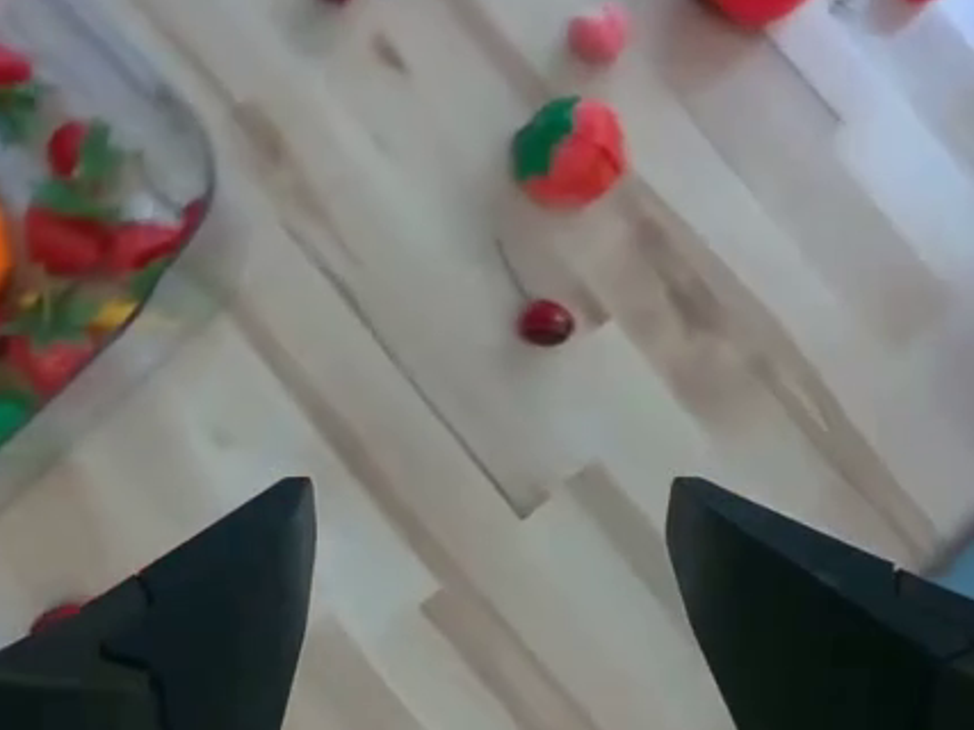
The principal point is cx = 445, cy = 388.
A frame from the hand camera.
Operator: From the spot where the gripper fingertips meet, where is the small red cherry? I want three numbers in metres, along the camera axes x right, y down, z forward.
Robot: 0.035, -0.043, 0.203
